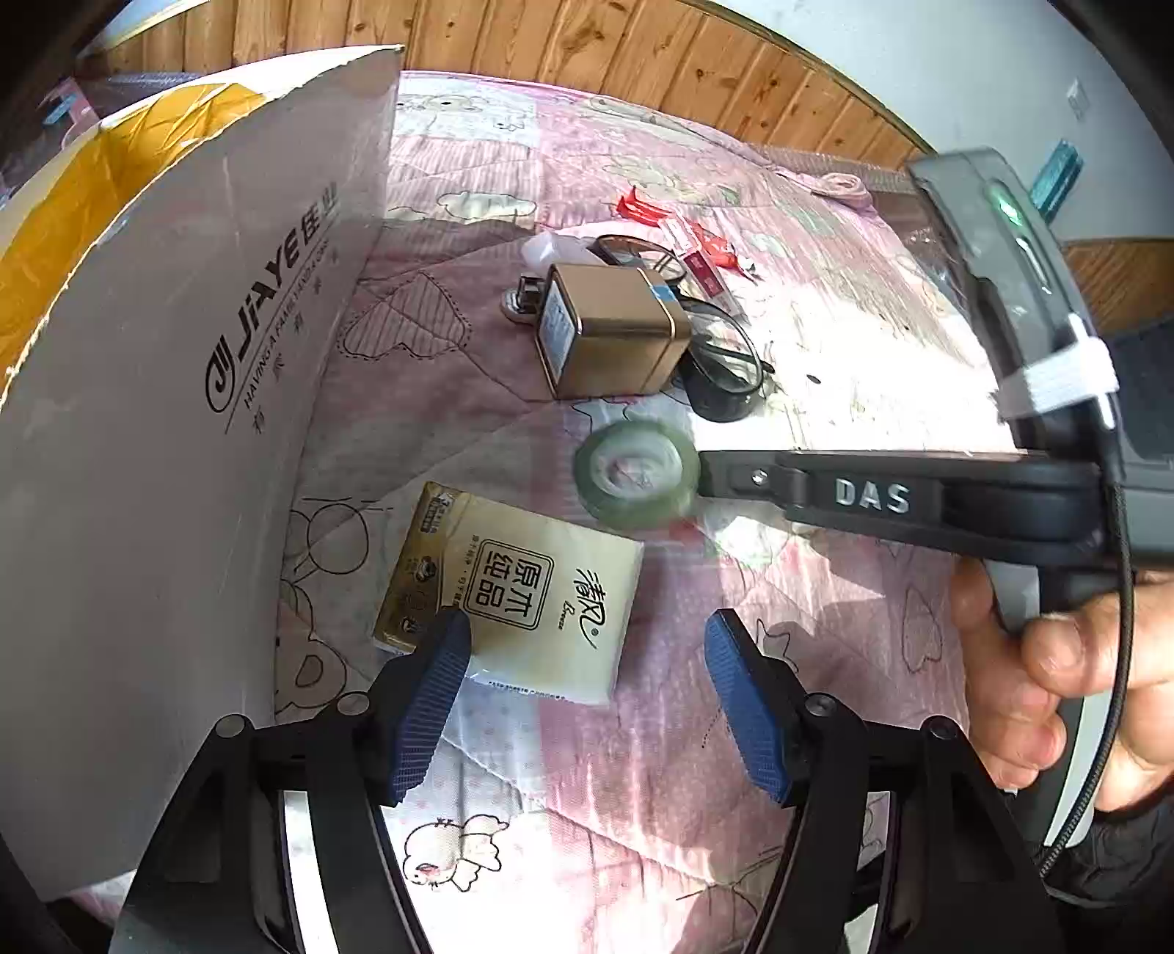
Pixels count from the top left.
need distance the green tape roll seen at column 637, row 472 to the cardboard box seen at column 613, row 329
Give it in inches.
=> 2.2 inches
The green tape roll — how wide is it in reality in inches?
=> That'd be about 1.9 inches.
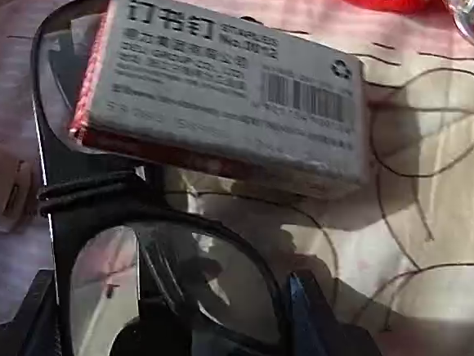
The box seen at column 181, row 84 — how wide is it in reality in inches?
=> That'd be about 1.5 inches.
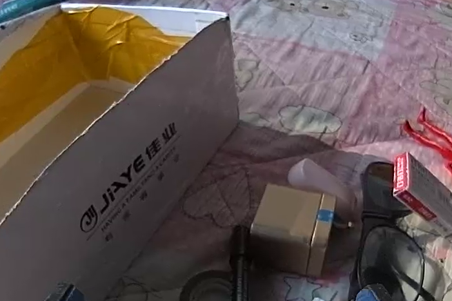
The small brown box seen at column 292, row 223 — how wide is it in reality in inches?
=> That'd be about 2.0 inches.
